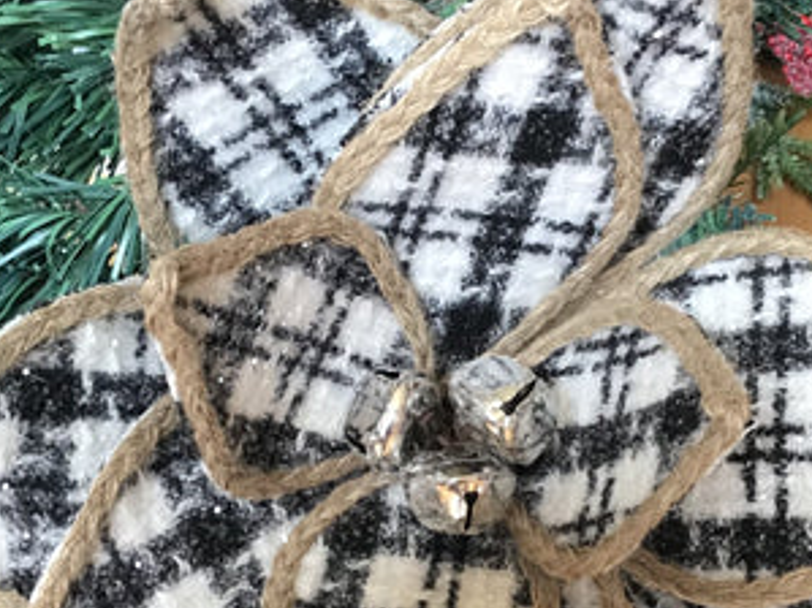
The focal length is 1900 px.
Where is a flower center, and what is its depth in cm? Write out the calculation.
Location: (457, 438)
Opposite edges: (348, 438), (555, 427)
Apparent size = √((555 − 348)² + (438 − 427)²) = 207 px
Real size ≈ 4.4 cm
Depth = focal length × real size / apparent size = 1900 × 4.4 / 207 = 40.4 cm
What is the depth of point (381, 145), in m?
0.43
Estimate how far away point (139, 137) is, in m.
0.43
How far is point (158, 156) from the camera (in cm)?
43.1
